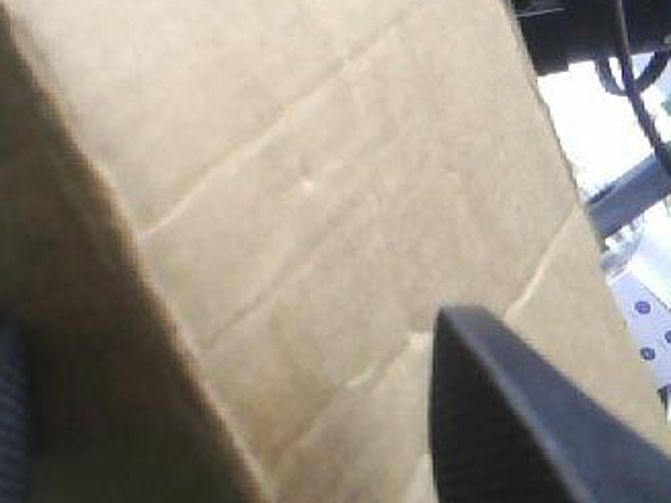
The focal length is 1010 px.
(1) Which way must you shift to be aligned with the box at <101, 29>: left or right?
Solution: Left
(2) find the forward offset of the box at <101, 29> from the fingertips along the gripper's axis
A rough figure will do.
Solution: About 0.01 metres
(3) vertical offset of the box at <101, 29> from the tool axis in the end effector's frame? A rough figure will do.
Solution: Up: 0.04 metres
